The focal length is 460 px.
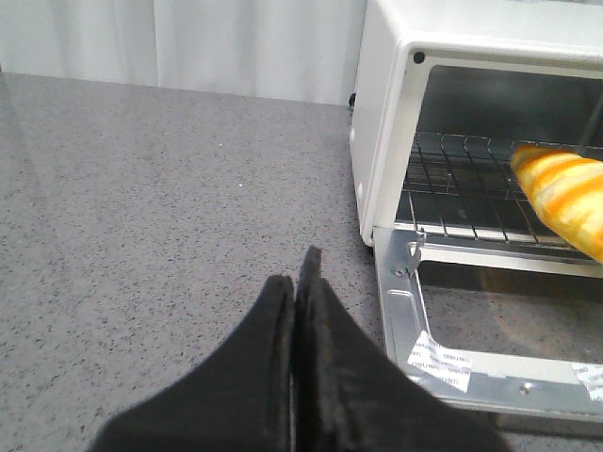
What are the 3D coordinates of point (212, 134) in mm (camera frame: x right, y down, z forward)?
(-122, -96, 625)

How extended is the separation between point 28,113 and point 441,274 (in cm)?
57.4

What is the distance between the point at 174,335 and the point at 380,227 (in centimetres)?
18.8

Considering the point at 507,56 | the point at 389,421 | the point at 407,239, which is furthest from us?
the point at 407,239

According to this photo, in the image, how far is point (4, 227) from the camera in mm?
428

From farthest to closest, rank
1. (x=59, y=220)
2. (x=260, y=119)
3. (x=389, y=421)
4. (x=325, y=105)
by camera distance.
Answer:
(x=325, y=105), (x=260, y=119), (x=59, y=220), (x=389, y=421)

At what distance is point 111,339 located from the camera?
0.333 meters

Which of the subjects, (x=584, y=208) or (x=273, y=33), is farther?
(x=273, y=33)

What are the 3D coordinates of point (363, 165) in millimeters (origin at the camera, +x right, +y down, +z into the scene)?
(56, -37, 423)

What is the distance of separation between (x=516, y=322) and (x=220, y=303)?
0.238 m

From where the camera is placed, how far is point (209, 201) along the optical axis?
19.27 inches

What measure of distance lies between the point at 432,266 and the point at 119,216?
304mm

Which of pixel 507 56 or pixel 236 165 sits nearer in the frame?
pixel 507 56

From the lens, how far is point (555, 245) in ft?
1.308

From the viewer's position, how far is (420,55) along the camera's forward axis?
316 millimetres

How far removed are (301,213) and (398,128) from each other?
0.552 feet

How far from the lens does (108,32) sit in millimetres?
706

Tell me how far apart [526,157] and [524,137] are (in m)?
0.169

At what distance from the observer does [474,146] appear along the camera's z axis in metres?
0.560

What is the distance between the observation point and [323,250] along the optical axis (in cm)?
43.5

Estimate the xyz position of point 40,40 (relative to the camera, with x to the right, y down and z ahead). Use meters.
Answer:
(-0.403, -0.253, 0.718)

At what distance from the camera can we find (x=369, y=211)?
1.281 ft

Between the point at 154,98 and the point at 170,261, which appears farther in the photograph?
the point at 154,98
